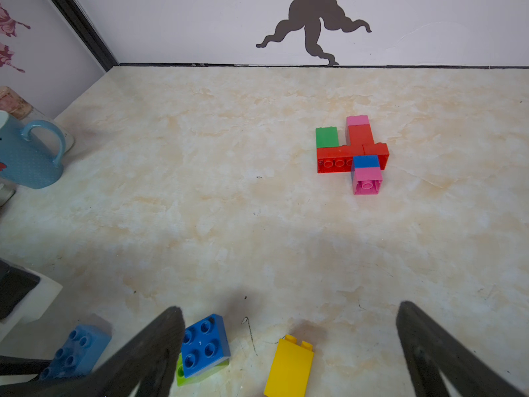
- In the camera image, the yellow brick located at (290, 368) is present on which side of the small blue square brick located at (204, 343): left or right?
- Right
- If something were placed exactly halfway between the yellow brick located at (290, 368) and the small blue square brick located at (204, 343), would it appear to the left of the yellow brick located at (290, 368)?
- Yes
